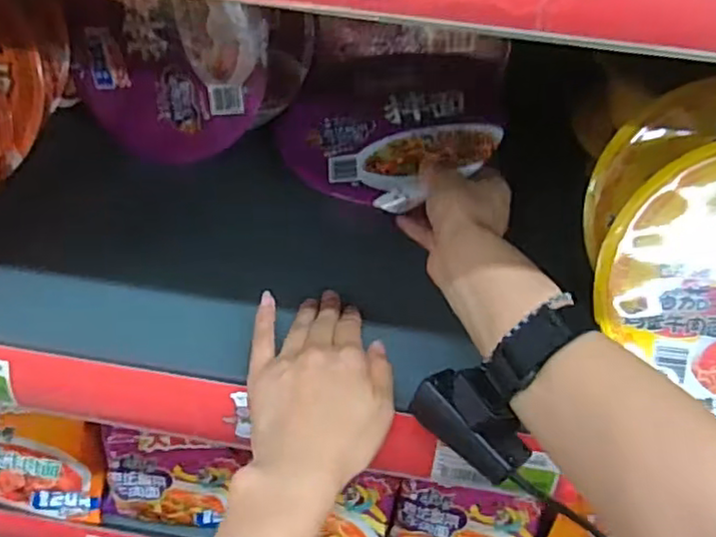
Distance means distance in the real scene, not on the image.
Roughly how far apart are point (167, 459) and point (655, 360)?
43.9 centimetres

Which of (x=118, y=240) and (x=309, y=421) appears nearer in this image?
(x=309, y=421)

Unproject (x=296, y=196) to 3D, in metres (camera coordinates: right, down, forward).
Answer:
(-0.060, -0.070, 0.645)

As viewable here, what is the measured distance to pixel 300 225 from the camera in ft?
2.132

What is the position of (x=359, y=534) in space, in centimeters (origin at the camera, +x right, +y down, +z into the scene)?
(0.1, 24.8, 59.3)

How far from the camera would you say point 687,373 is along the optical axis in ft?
1.298

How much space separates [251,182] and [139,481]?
0.306 m

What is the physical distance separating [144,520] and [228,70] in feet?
1.418

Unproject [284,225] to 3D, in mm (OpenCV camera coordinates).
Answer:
(-72, -42, 651)

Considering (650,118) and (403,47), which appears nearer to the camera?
(650,118)

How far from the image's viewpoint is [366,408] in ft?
1.219

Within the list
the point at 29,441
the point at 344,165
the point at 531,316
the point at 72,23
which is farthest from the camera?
the point at 29,441

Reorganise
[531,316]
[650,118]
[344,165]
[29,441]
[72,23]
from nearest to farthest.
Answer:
[531,316]
[650,118]
[344,165]
[72,23]
[29,441]

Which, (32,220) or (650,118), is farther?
(32,220)

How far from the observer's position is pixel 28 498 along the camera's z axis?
0.634 metres

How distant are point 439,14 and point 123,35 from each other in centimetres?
42.9

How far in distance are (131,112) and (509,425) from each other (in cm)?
45.0

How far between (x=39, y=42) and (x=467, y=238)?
0.402 metres

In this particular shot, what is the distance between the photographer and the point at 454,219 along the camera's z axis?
403 millimetres

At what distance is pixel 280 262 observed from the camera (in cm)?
65.5

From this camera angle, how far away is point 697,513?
0.252 metres

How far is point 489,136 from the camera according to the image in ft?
1.652

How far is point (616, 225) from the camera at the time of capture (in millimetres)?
398
